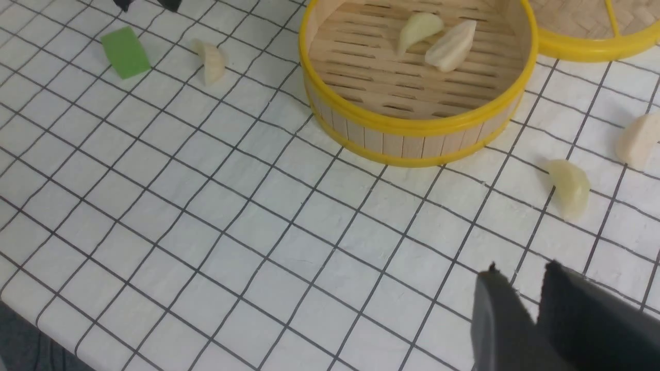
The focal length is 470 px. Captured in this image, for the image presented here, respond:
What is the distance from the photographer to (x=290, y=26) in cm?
54.7

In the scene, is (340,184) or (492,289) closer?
(492,289)

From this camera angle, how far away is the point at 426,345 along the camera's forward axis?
37.7 cm

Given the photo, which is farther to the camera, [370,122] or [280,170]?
[280,170]

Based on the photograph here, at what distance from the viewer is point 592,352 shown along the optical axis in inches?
3.31

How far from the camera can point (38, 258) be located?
43.8 cm

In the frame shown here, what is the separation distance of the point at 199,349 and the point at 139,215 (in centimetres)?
14.6

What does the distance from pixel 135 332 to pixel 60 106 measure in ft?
0.919

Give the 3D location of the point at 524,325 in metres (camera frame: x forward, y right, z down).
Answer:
(0.088, 0.035, 0.025)

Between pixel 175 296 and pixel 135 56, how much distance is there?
0.280 meters

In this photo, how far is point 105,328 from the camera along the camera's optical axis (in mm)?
403

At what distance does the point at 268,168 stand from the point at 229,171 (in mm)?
39

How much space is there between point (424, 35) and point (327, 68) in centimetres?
10.9

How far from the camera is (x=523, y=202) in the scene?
0.427 meters

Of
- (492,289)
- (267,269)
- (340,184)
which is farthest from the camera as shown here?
(340,184)

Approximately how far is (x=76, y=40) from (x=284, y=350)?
44.9 cm

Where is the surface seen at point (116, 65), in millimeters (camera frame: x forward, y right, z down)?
(514, -244, -141)

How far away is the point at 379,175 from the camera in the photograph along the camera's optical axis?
45.0 cm

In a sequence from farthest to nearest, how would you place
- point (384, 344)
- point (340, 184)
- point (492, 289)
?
point (340, 184)
point (384, 344)
point (492, 289)

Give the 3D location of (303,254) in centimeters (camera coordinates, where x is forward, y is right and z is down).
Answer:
(41.9, -3.3, 5.4)

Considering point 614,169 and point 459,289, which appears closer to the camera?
point 459,289

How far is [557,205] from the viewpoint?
423 millimetres

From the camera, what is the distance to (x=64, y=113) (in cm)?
51.4
